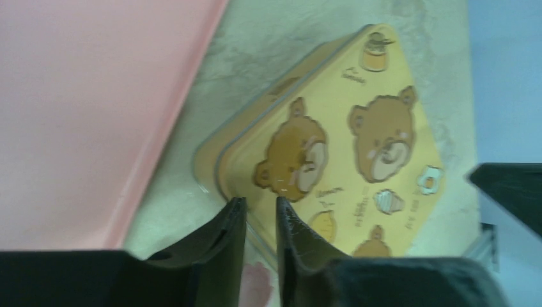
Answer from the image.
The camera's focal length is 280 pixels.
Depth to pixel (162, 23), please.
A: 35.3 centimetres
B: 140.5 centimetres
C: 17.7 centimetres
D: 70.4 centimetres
C
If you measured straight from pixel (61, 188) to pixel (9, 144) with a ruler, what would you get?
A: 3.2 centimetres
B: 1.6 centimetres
A
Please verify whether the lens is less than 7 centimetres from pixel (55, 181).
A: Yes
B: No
B
